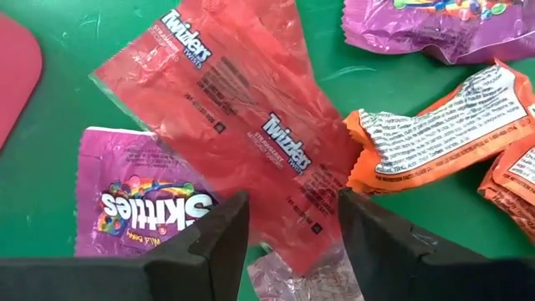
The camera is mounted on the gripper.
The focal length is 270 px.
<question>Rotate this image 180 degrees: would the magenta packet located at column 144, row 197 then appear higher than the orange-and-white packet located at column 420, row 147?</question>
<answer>Yes.</answer>
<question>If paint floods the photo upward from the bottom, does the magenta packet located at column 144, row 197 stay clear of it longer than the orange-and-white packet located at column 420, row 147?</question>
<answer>No.</answer>
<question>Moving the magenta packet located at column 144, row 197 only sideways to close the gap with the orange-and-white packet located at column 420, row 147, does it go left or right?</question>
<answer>Right.</answer>
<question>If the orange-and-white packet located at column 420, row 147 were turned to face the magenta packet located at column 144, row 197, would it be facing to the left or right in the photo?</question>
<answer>Left.</answer>
